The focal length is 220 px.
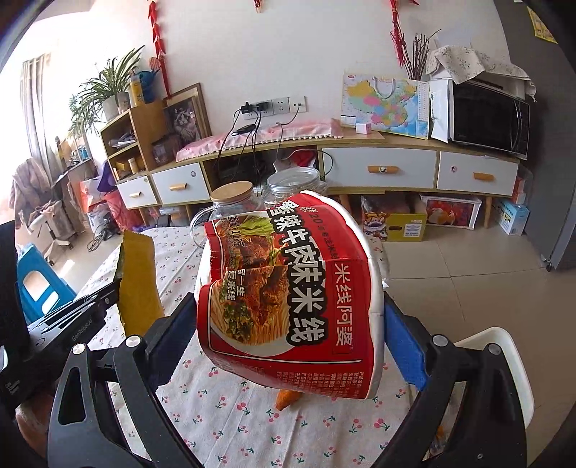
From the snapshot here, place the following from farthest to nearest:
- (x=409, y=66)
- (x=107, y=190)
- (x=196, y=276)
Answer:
(x=107, y=190), (x=409, y=66), (x=196, y=276)

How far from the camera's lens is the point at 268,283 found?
100 millimetres

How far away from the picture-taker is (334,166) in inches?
33.10

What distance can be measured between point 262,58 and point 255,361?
4.019ft

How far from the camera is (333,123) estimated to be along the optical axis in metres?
0.85

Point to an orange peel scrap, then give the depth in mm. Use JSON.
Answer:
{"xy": [286, 398], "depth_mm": 195}

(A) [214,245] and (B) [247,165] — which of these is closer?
(A) [214,245]

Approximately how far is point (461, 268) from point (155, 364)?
953 millimetres

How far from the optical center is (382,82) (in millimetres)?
776

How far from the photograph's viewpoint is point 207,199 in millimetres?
1068

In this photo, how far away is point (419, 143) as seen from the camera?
2.384ft

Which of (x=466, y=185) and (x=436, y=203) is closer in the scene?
(x=466, y=185)

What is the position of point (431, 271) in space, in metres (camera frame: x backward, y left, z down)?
(-0.702, -0.537, 0.136)

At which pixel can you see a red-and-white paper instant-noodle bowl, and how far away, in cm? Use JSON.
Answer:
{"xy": [288, 288], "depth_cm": 9.8}

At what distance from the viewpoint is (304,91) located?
932mm

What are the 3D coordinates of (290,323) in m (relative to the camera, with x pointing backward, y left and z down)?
(-0.093, -0.001, 0.039)

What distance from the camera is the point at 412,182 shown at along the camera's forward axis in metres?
0.79

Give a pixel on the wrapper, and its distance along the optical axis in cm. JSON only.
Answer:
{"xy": [139, 284], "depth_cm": 19.4}

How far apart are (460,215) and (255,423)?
3.673ft

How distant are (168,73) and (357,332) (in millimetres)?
1558
